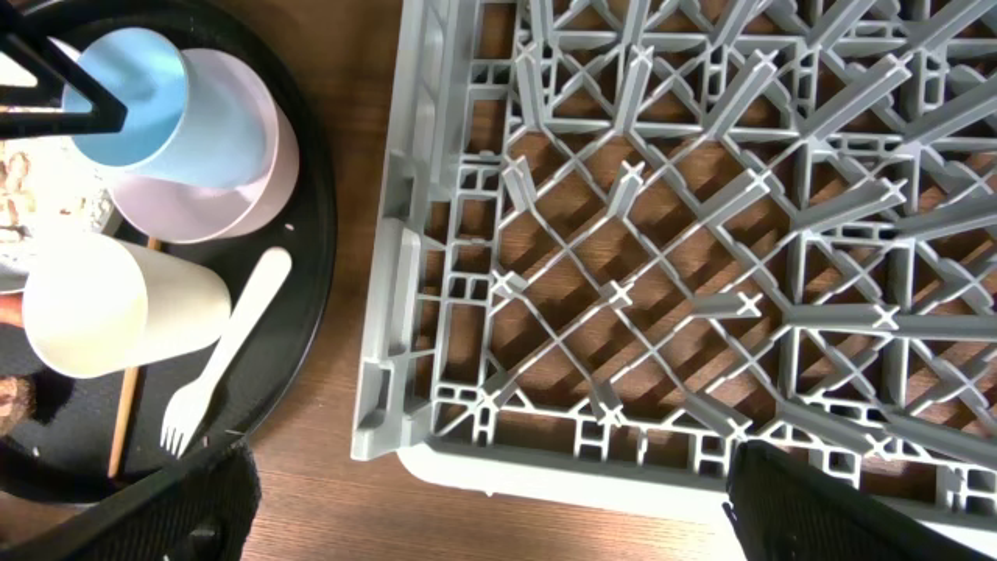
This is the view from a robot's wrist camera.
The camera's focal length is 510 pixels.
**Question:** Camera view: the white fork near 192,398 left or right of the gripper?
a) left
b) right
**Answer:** a

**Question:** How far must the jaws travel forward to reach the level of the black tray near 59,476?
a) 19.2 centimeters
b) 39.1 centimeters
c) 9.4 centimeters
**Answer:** a

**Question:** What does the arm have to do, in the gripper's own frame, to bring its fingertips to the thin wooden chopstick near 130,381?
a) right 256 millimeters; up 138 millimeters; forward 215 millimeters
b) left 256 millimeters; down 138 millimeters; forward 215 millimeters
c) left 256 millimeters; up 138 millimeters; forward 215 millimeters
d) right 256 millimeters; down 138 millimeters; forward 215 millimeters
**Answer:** b

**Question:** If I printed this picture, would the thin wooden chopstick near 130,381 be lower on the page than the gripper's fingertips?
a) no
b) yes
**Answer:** a

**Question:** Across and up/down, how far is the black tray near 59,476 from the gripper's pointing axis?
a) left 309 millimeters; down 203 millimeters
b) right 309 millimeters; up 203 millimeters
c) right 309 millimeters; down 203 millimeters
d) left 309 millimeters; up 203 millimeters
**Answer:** a

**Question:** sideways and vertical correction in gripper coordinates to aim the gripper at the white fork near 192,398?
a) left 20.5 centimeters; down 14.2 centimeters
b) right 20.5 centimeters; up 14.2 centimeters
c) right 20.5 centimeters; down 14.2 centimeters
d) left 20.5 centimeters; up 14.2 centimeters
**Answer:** a

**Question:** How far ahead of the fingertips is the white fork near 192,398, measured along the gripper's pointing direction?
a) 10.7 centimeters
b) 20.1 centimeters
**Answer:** b

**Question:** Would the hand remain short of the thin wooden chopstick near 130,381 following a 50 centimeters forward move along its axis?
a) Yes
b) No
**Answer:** b

